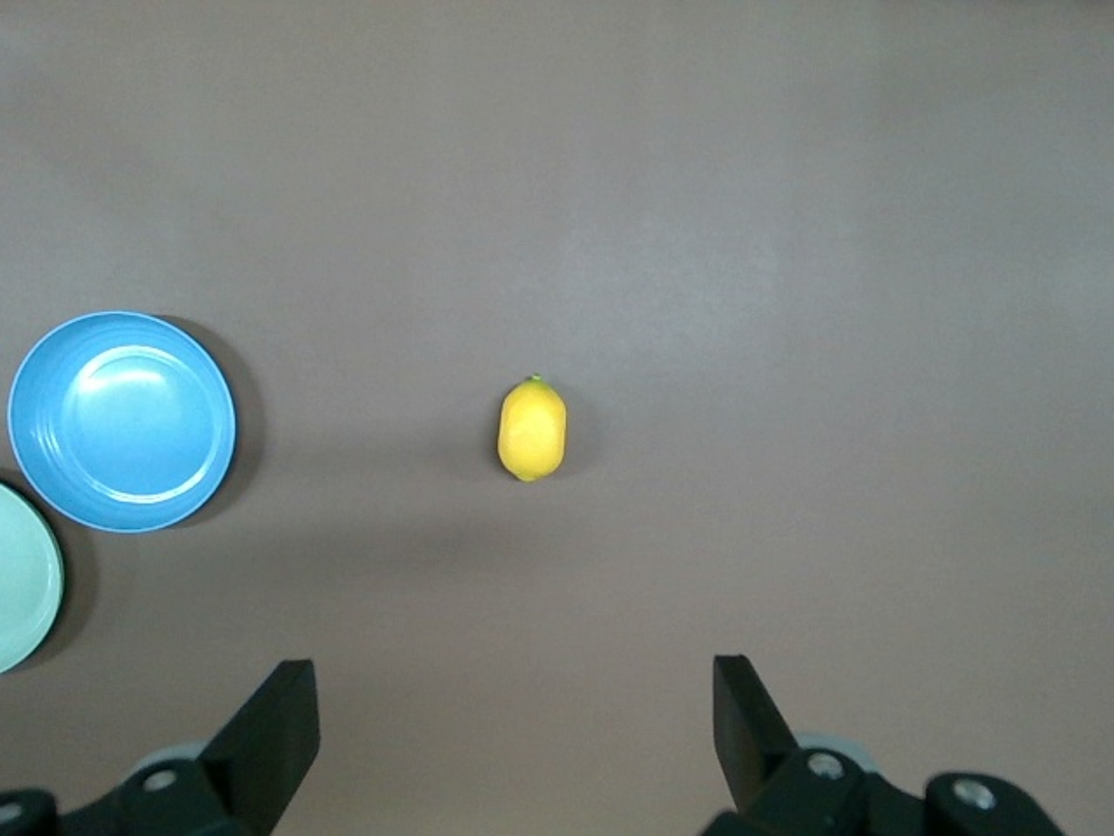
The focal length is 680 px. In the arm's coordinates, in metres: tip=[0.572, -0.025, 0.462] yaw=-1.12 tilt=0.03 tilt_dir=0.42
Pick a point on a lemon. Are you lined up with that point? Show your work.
Lemon: at (531, 422)
Spot straight below the gripper: (543, 452)
Gap right in the image ~ -0.009 m
Gap up in the image ~ 0.025 m
Image right, in the arm's axes = (cos(yaw), sin(yaw)) = (cos(-1.12), sin(-1.12)) = (0.436, -0.900)
Image up, in the arm's axes = (-sin(yaw), cos(yaw)) = (0.900, 0.436)
Move = gap right * image right + gap up * image up = -0.009 * (0.436, -0.900) + 0.025 * (0.900, 0.436) = (0.019, 0.019) m
Goal = tip + move = (0.572, -0.025) + (0.019, 0.019) = (0.591, -0.006) m
Length of the move = sqrt(0.019**2 + 0.019**2) = 0.027 m
Lined up (within 0.02 m)? 0.027 >= 0.02, so no
